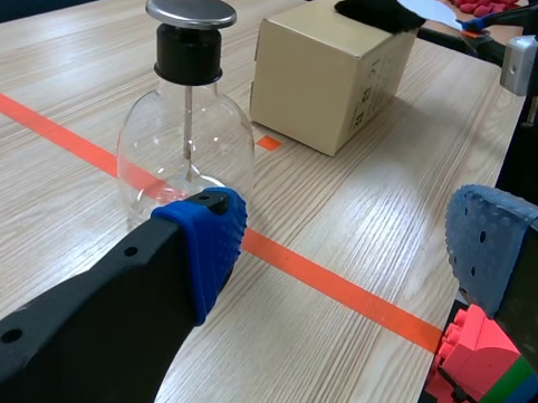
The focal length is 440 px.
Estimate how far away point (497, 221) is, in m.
0.106
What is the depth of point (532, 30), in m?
0.381
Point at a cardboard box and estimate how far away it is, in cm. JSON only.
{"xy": [328, 68], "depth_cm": 37.1}
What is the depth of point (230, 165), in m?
0.292
